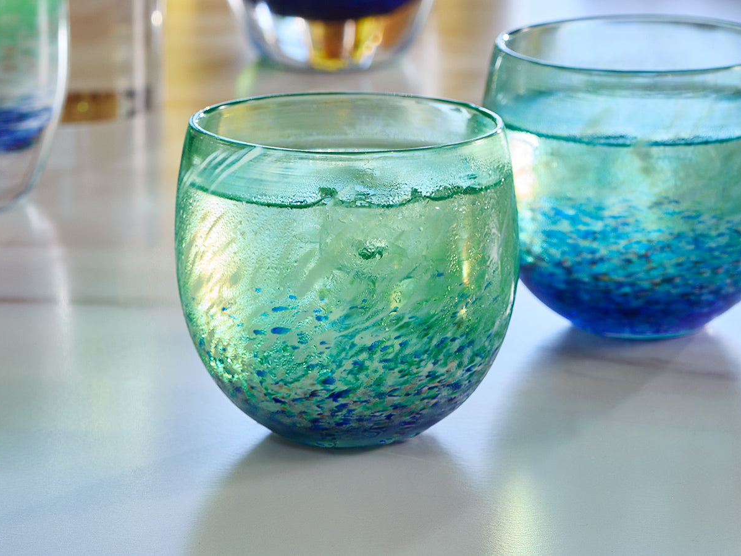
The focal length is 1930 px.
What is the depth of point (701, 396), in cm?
52.9
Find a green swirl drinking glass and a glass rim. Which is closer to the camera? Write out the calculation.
Green swirl drinking glass: pixel (345, 257), depth ≈ 44.9 cm
Glass rim: pixel (348, 94), depth ≈ 50.8 cm
Compare the depths: 44.9 < 50.8
Answer: green swirl drinking glass
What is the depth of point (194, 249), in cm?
46.7
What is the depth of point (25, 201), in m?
0.705
